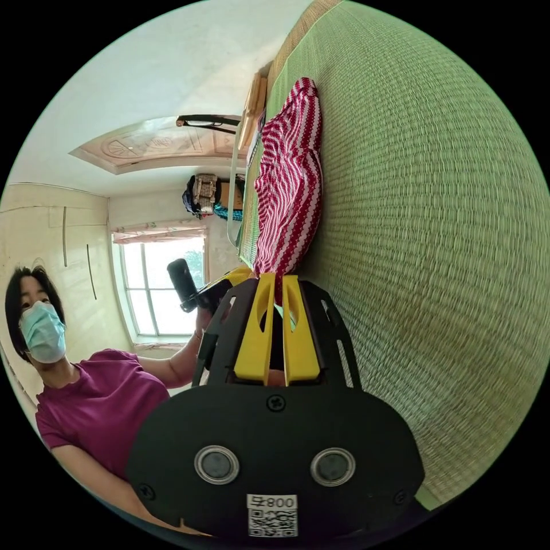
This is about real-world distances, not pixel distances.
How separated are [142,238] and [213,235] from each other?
172.0cm

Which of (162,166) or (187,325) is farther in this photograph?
(187,325)

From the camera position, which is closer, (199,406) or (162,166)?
(199,406)

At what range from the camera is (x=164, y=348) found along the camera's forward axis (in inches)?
142.09

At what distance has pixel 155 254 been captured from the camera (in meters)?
3.150

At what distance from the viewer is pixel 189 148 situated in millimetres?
1469

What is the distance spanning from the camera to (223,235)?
3.280 metres

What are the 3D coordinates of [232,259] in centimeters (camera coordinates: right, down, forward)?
(-103.0, -46.7, 353.5)

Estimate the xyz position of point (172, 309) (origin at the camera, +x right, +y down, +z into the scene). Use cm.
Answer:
(-282.4, 75.7, 374.5)

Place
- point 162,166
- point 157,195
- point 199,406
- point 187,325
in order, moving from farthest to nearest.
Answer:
1. point 187,325
2. point 157,195
3. point 162,166
4. point 199,406

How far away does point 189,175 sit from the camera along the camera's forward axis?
2.106m

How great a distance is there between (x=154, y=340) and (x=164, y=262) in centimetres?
232.0

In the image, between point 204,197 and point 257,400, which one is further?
point 204,197

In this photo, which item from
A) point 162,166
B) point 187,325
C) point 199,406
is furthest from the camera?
point 187,325

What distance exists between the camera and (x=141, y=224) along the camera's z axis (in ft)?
8.754

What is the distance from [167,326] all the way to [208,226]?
3071mm

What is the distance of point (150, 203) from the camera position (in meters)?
2.574

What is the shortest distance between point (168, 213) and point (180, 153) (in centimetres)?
162.8

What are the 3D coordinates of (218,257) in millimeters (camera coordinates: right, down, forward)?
(-1351, -518, 3472)

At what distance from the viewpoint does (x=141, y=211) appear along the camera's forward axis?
257.3 cm

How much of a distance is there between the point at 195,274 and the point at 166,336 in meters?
2.223

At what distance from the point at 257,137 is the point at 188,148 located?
1.687 meters

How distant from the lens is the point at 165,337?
3837mm
